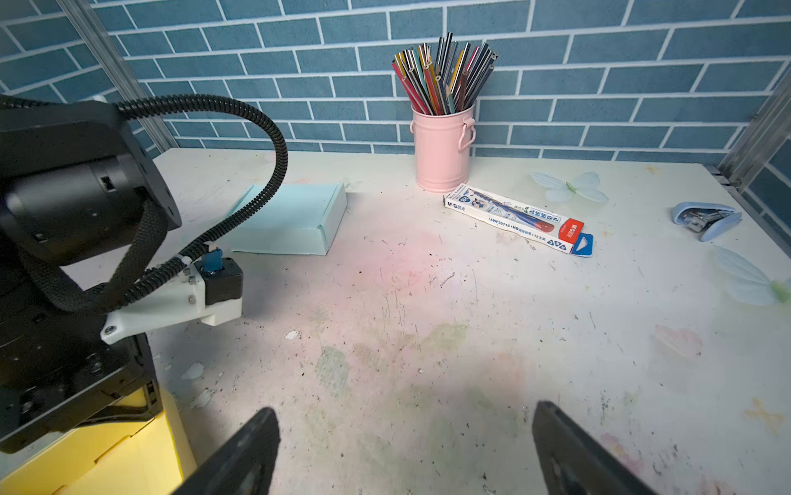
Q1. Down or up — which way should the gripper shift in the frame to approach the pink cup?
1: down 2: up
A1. 2

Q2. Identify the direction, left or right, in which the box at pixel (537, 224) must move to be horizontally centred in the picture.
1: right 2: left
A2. 2

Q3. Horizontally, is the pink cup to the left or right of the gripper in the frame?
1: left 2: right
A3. 2

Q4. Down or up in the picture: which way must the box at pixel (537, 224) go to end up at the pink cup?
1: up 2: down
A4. 1

